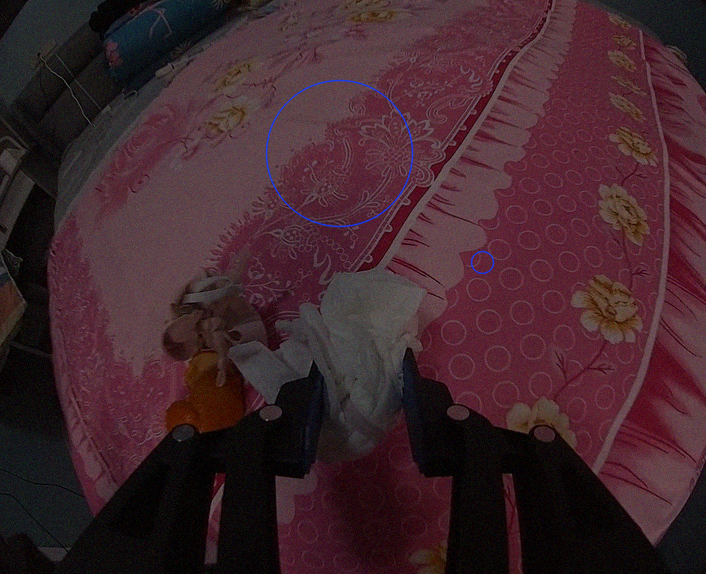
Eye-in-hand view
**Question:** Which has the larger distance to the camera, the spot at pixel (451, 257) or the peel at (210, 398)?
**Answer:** the spot at pixel (451, 257)

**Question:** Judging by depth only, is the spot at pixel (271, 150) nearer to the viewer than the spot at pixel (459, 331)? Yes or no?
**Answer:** no

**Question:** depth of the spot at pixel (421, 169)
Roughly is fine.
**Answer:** about 20 cm

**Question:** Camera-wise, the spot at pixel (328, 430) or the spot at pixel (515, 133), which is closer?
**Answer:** the spot at pixel (328, 430)

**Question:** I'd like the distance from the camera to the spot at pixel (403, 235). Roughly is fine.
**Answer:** about 18 cm

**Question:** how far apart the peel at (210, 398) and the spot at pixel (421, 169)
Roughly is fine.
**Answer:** about 21 cm

